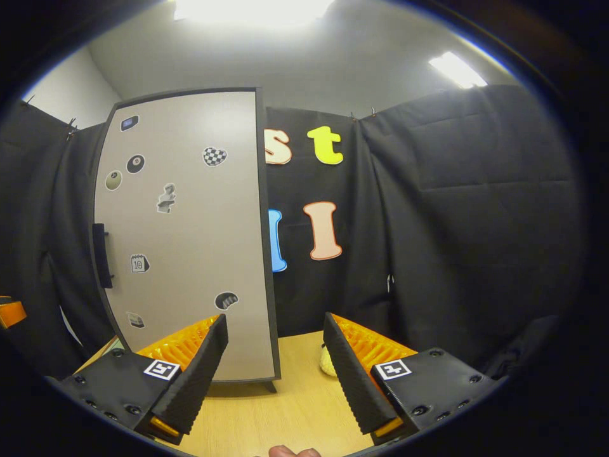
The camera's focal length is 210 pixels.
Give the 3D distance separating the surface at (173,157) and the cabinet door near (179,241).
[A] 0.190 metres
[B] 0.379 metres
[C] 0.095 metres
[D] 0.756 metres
[A] 0.190 metres
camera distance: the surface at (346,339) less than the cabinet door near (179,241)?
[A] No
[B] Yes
[B] Yes
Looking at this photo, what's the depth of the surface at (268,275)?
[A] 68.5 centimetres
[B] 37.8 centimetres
[B] 37.8 centimetres
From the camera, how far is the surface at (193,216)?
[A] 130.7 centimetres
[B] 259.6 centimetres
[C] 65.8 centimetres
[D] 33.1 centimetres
[D] 33.1 centimetres
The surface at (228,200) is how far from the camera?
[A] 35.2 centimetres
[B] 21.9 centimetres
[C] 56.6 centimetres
[A] 35.2 centimetres
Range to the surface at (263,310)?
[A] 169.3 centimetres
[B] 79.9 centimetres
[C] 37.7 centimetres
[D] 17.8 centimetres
[C] 37.7 centimetres
